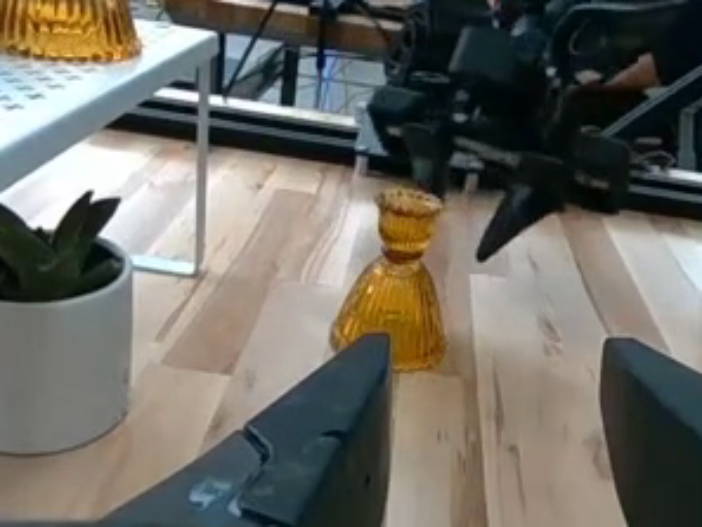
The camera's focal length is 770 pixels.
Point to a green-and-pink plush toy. Not visible.
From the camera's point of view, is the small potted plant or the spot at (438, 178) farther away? spot at (438, 178)
